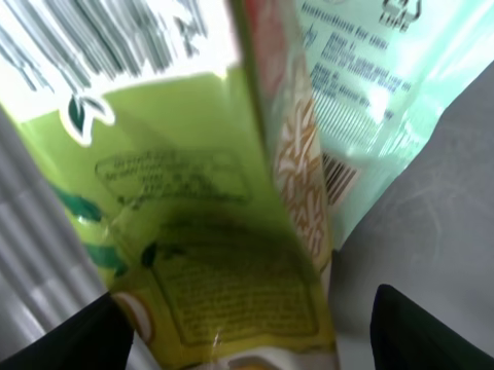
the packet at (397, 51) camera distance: 3 inches
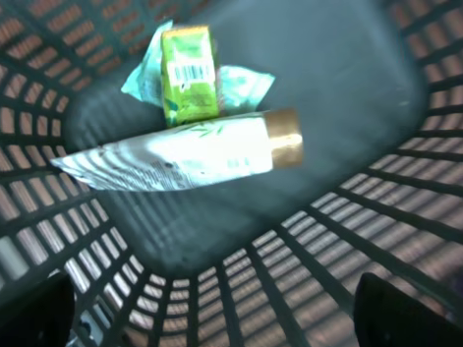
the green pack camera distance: 10 inches
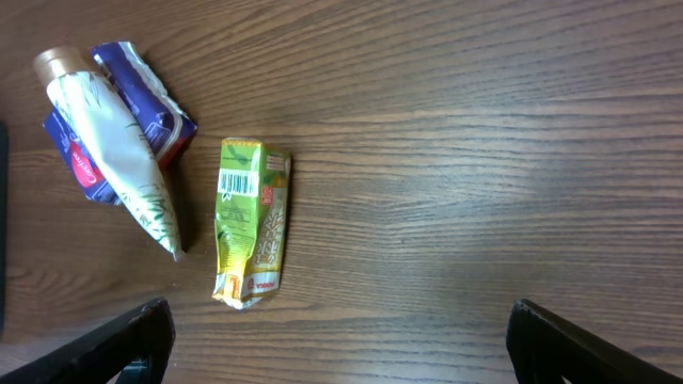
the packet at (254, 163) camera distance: 11 inches
